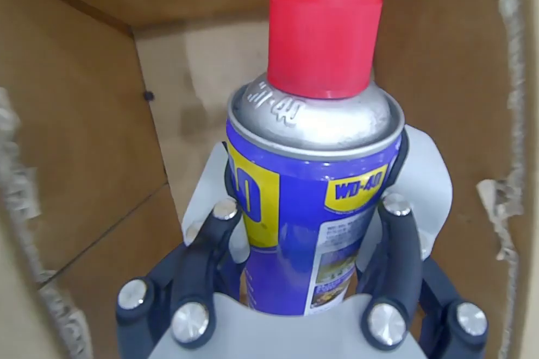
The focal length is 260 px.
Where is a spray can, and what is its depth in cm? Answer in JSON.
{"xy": [314, 135], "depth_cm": 7.6}
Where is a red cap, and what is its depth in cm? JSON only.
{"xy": [324, 27], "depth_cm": 6.9}
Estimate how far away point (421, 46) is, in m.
0.17
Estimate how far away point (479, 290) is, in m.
0.15
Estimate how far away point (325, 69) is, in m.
0.07
